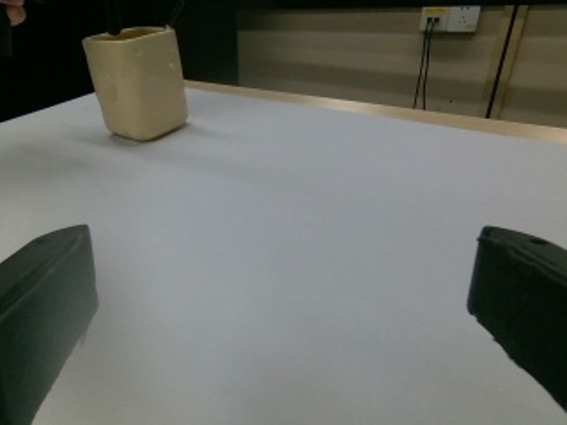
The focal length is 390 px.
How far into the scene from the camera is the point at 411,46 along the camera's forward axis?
1373 millimetres

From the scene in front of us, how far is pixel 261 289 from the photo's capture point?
22.3 centimetres

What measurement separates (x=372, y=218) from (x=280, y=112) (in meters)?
0.248

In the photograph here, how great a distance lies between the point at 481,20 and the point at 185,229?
4.381ft

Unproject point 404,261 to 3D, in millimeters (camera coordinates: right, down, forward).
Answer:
(72, 29, 240)

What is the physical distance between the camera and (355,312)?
0.207 meters

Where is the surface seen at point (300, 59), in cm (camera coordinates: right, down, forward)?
(6.6, -63.2, 159.5)

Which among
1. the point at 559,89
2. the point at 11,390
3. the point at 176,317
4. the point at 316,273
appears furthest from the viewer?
the point at 559,89

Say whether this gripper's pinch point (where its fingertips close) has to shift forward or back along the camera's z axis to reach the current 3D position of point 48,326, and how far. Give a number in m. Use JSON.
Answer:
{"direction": "back", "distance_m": 0.047}

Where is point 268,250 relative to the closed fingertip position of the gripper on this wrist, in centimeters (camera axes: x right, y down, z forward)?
(-0.8, 1.9, 14.1)

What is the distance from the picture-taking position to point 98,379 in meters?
0.174

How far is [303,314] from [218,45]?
4.534ft

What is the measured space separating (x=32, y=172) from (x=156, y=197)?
0.162 meters

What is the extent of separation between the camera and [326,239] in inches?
10.25

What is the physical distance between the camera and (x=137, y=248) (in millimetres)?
259

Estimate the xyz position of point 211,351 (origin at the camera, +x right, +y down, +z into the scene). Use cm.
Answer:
(-3.6, 6.9, 18.7)

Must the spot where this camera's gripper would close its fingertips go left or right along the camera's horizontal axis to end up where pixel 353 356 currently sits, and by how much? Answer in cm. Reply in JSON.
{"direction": "right", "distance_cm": 3.5}

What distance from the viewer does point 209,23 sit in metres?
1.319

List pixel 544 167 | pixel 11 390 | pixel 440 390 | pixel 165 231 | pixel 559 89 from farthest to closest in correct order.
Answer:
1. pixel 559 89
2. pixel 544 167
3. pixel 165 231
4. pixel 440 390
5. pixel 11 390

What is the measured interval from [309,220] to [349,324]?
9.7 cm

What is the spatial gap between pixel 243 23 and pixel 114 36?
4.472ft

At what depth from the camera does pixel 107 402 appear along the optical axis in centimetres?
16.4

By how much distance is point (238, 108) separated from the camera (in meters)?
0.504

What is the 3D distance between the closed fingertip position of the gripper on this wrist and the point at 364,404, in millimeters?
97

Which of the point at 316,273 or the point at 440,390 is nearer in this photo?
the point at 440,390

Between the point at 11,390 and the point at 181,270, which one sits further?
the point at 181,270

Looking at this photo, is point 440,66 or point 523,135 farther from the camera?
point 440,66
